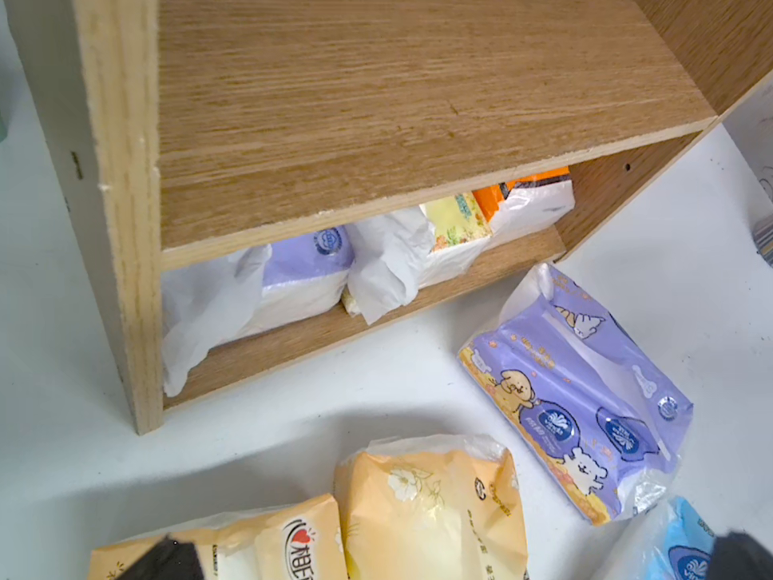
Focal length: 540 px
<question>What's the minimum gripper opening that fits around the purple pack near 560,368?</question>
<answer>About 9.5 centimeters</answer>
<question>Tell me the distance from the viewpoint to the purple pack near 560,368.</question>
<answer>About 33.6 centimeters</answer>
